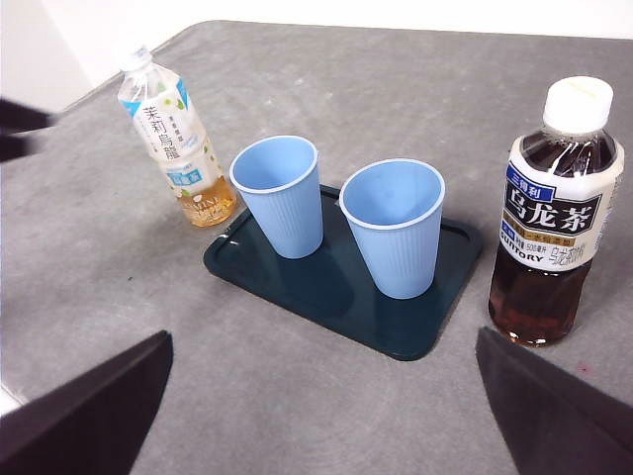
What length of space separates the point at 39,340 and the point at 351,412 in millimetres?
337

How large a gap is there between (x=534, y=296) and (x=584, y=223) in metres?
0.077

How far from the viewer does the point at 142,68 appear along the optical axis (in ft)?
1.294

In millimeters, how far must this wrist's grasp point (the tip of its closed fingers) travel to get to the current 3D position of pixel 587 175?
189

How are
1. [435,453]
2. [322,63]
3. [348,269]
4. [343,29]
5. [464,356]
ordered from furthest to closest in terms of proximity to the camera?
1. [343,29]
2. [322,63]
3. [348,269]
4. [464,356]
5. [435,453]

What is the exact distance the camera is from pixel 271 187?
0.454m

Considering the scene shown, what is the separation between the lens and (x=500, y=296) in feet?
1.113

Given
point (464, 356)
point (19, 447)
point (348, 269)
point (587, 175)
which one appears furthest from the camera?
point (348, 269)

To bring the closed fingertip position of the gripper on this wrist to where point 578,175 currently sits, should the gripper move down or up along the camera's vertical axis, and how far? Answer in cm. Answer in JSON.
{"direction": "up", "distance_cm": 6.2}

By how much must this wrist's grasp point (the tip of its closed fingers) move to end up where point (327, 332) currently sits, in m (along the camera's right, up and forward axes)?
(0.002, -0.057, 0.278)

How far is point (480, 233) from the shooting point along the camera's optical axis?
1.439 feet

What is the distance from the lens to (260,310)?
433 mm

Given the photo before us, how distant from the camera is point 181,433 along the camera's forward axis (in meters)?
0.364

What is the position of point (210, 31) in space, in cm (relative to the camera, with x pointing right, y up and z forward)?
(-24.3, 43.6, 95.3)

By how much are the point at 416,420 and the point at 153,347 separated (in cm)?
27.5

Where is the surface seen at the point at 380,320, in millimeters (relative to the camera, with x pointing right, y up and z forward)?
(49, -74, 394)

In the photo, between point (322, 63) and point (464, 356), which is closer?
point (464, 356)

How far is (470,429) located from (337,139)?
39.8cm

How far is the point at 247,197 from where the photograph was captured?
0.401 m

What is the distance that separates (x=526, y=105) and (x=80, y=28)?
3.657 feet

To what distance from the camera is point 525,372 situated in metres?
0.096

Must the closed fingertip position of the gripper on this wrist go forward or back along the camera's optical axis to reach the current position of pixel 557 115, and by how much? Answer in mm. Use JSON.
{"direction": "forward", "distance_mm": 109}

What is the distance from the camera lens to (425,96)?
0.627 metres

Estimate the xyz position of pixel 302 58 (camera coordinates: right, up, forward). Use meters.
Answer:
(-0.039, 0.311, 0.784)

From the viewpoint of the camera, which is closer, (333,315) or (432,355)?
(432,355)

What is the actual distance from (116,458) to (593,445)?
0.308 ft

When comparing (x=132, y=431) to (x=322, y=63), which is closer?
(x=132, y=431)
